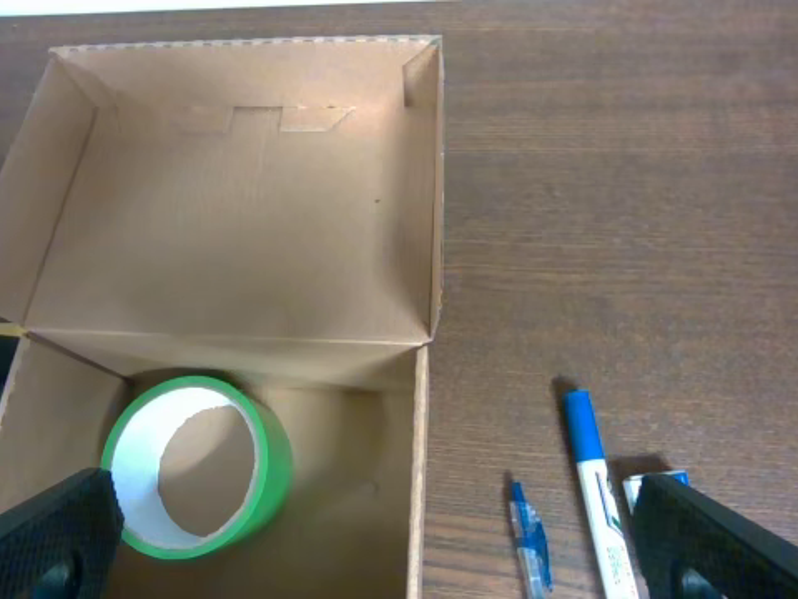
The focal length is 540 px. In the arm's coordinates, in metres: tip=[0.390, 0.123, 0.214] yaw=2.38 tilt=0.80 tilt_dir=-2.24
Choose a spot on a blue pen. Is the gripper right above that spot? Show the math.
Blue pen: pixel (532, 546)
Where the gripper would land: (408, 503)
Gap right in the picture: about 0.062 m
Gap up in the picture: about -0.020 m
Picture right, in the arm's axes = (cos(yaw), sin(yaw)) = (cos(2.38), sin(2.38)) = (-0.724, 0.690)
Picture up, in the arm's axes = (-sin(yaw), cos(yaw)) = (-0.690, -0.724)
Move = gap right * picture right + gap up * picture up = 0.062 * (-0.724, 0.690) + (-0.020) * (-0.690, -0.724) = (-0.031, 0.057) m
Target = tip + move = (0.390, 0.123) + (-0.031, 0.057) = (0.359, 0.180) m
Length of the move = sqrt((-0.031)^2 + 0.057^2) = 0.065 m
Lined up (within 0.02 m)? 0.065 >= 0.02, so no
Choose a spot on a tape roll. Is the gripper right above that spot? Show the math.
Tape roll: pixel (185, 396)
Where the gripper would land: (408, 503)
Gap right in the picture: about -0.128 m
Gap up in the picture: about 0.056 m
Picture right, in the arm's axes = (cos(yaw), sin(yaw)) = (cos(2.38), sin(2.38)) = (-0.724, 0.690)
Picture up, in the arm's axes = (-sin(yaw), cos(yaw)) = (-0.690, -0.724)
Move = gap right * picture right + gap up * picture up = -0.128 * (-0.724, 0.690) + 0.056 * (-0.690, -0.724) = (0.054, -0.129) m
Target = tip + move = (0.390, 0.123) + (0.054, -0.129) = (0.444, -0.006) m
Length of the move = sqrt(0.054^2 + (-0.129)^2) = 0.140 m
Lined up (within 0.02 m)? 0.140 >= 0.02, so no
